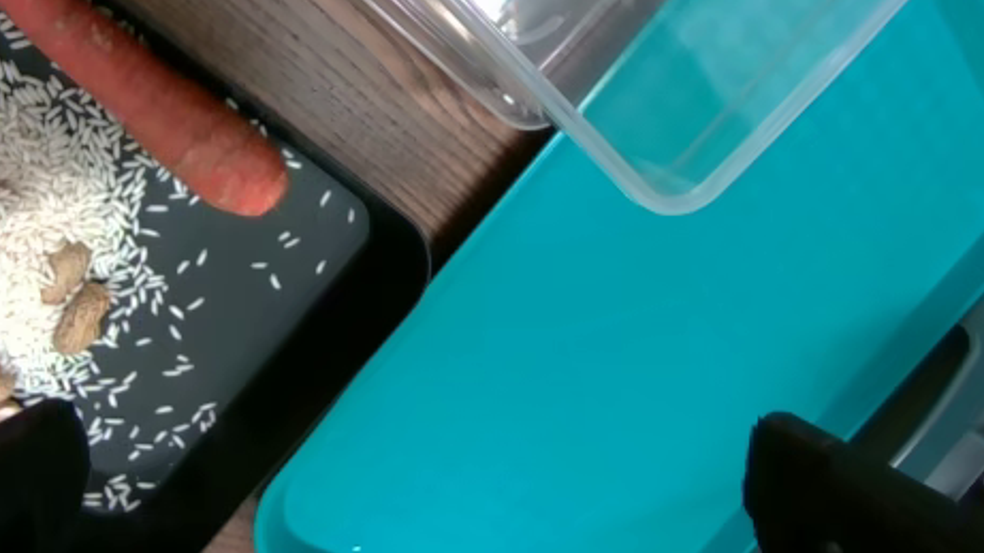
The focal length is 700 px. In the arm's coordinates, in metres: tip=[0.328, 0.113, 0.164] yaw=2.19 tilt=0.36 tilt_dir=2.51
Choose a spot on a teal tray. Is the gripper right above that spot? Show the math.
Teal tray: at (528, 445)
Where the gripper would land: (264, 152)
Error right in the picture ≈ 0.122 m
Error up in the picture ≈ -0.168 m
Picture right, in the arm's axes = (cos(yaw), sin(yaw)) = (cos(2.19), sin(2.19)) = (-0.580, 0.814)
Picture up, in the arm's axes = (-sin(yaw), cos(yaw)) = (-0.814, -0.580)
Move = error right × picture right + error up × picture up = 0.122 × (-0.580, 0.814) + (-0.168) × (-0.814, -0.580) = (0.066, 0.197) m
New position = tip + move = (0.328, 0.113) + (0.066, 0.197) = (0.394, 0.310) m
Distance to move = √(0.066² + 0.197²) = 0.208 m
Lined up (within 0.02 m)? 0.208 ≥ 0.02, so no
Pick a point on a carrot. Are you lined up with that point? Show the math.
Carrot: at (186, 127)
Where the gripper would land: (264, 152)
Error right in the picture ≈ -0.023 m
Error up in the picture ≈ 0.010 m
Picture right, in the arm's axes = (cos(yaw), sin(yaw)) = (cos(2.19), sin(2.19)) = (-0.580, 0.814)
Picture up, in the arm's axes = (-sin(yaw), cos(yaw)) = (-0.814, -0.580)
Move = error right × picture right + error up × picture up = -0.023 × (-0.580, 0.814) + 0.010 × (-0.814, -0.580) = (0.005, -0.025) m
New position = tip + move = (0.328, 0.113) + (0.005, -0.025) = (0.333, 0.088) m
Distance to move = √(0.005² + (-0.025)²) = 0.025 m
Lined up (within 0.02 m)? 0.025 ≥ 0.02, so no
